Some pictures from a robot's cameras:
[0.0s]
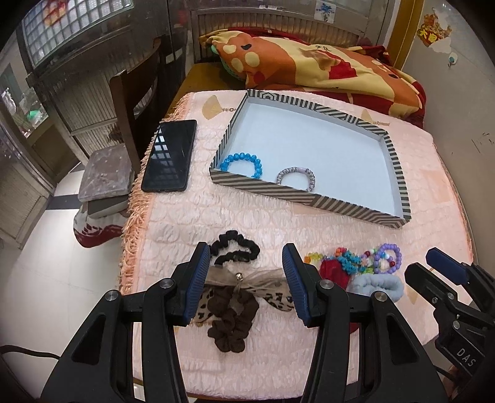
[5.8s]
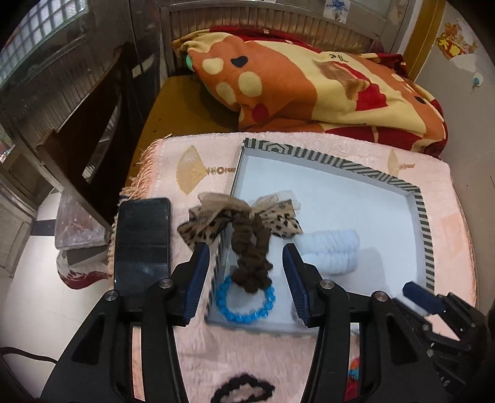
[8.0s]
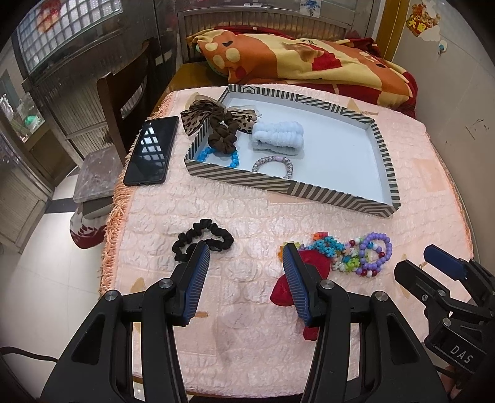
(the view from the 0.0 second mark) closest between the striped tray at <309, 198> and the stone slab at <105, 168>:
the striped tray
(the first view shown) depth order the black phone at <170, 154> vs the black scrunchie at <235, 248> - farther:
the black phone
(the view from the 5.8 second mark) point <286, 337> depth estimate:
17.1 centimeters
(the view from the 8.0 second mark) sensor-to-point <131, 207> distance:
24.4 centimeters
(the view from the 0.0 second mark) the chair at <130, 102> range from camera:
31.1 centimeters
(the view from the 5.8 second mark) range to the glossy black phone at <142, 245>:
19.8 centimeters
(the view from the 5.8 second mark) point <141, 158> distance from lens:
25.4 centimeters
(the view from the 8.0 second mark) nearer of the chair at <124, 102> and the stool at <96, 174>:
the chair
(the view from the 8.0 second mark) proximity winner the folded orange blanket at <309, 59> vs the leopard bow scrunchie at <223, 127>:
the leopard bow scrunchie
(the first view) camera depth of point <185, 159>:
29.0 centimeters
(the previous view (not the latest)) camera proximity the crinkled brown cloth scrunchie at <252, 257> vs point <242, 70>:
the crinkled brown cloth scrunchie at <252, 257>
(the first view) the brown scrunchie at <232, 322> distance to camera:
17.4 centimeters
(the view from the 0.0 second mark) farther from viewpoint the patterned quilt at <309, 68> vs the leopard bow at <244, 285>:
the patterned quilt
